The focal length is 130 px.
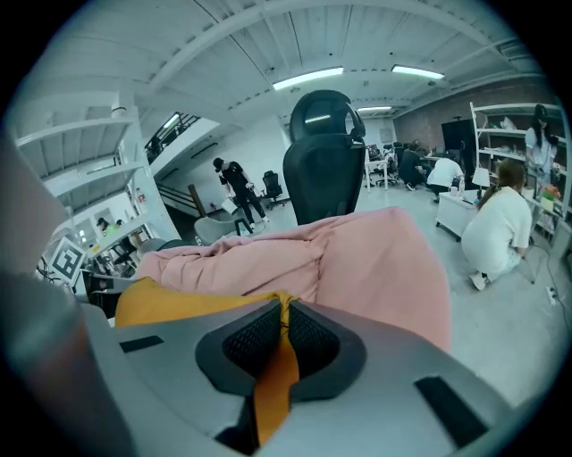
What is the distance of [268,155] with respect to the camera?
3.756 meters

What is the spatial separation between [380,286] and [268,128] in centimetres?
454.1

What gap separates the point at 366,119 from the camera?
141.64 inches

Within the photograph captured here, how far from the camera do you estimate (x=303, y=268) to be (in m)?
0.169

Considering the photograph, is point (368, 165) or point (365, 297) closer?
point (365, 297)

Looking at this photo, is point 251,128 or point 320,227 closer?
point 320,227

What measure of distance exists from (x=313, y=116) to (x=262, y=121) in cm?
423.7

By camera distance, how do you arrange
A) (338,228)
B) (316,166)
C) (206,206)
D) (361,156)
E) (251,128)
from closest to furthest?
(338,228), (316,166), (361,156), (251,128), (206,206)

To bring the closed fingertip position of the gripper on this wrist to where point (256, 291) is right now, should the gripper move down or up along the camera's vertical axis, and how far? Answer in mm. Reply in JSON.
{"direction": "down", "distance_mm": 29}

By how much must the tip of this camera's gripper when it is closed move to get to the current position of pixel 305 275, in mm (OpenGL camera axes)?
(30, -3, -62)

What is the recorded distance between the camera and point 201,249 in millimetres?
256

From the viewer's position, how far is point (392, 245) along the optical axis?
124 mm

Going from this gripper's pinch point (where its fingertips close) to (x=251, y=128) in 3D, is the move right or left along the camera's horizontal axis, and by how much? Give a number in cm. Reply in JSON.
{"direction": "left", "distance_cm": 106.4}

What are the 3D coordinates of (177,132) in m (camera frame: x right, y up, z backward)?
(-3.264, 2.956, -2.765)

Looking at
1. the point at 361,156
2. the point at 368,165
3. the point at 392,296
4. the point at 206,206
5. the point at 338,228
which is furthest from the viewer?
the point at 206,206

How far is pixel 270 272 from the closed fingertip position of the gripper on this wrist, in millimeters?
71

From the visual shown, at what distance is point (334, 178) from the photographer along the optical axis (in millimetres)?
418

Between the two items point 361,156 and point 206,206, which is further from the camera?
point 206,206

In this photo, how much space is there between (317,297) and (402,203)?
290.3cm

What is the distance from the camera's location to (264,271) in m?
0.178

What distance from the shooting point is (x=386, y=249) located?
127 mm

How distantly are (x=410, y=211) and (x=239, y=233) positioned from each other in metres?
2.581

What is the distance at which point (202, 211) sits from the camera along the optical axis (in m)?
3.787

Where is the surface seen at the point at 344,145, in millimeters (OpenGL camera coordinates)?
(164, 251, -331)

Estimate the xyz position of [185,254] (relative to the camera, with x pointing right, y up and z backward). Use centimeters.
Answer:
(-23.4, -5.2, -26.4)

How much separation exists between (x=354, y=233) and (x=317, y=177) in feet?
0.786

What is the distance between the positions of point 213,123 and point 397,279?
4092 mm
